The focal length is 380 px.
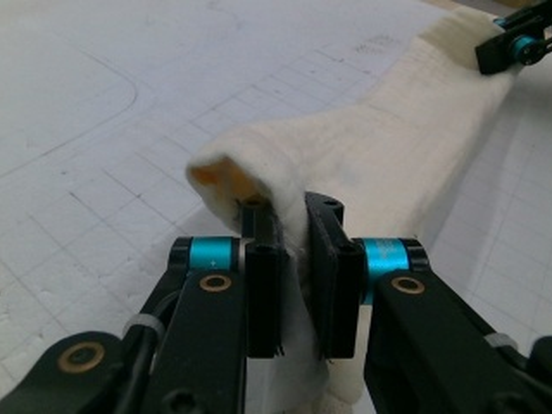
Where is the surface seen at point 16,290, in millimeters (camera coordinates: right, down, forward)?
(-98, 32, 135)

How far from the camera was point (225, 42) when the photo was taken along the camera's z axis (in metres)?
0.289

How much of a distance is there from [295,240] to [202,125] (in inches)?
5.42

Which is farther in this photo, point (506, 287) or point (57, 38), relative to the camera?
point (57, 38)

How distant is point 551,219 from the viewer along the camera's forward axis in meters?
0.205

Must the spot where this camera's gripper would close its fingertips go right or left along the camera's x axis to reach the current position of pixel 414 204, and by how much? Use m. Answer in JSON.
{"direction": "right", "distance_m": 0.062}

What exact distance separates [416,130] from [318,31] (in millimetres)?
156

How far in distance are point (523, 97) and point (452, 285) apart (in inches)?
8.09

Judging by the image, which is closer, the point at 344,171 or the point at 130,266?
the point at 130,266

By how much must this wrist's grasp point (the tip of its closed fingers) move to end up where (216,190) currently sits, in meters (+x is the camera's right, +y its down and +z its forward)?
(-0.022, -0.013, 0.010)

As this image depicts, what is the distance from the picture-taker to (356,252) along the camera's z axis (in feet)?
0.260

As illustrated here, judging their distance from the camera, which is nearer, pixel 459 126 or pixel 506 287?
pixel 506 287

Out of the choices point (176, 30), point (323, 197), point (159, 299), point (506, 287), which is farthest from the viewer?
point (176, 30)

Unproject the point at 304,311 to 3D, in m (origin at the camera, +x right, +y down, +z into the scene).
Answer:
(0.007, 0.026, 0.094)

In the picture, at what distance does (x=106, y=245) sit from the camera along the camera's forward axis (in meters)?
0.154

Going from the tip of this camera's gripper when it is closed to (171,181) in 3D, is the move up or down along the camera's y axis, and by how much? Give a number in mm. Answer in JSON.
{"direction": "up", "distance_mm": 20}

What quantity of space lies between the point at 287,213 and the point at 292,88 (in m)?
0.174

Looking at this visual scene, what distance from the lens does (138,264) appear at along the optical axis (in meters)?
0.151

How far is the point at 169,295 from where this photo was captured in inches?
2.92

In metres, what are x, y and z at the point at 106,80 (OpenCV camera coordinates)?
(-0.110, -0.082, 0.234)

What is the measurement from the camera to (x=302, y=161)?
0.183m

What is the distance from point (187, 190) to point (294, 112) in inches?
3.67

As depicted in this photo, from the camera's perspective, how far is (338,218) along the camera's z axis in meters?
0.106

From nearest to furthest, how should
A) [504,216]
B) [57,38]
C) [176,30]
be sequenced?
[504,216] < [57,38] < [176,30]

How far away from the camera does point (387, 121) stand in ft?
0.729

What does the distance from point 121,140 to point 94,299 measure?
0.309ft

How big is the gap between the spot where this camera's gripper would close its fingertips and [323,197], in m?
0.016
